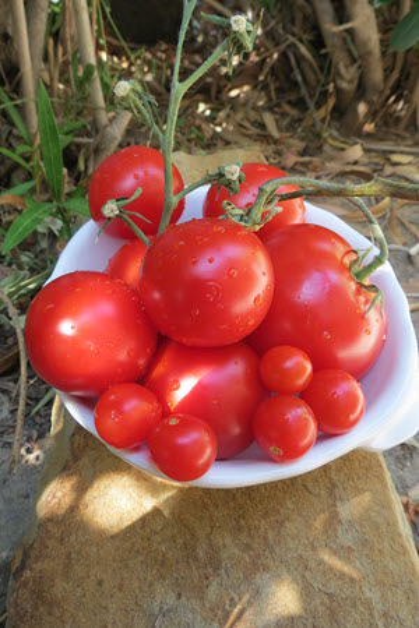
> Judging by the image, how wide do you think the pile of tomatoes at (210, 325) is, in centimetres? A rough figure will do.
17 cm
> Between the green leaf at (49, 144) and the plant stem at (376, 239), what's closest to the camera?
the plant stem
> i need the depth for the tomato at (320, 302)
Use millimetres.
423 mm
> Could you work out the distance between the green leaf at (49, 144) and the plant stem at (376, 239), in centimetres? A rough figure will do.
29 cm
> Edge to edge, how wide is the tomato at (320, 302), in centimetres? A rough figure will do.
8 cm
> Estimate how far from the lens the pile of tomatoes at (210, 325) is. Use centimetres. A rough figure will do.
40 cm
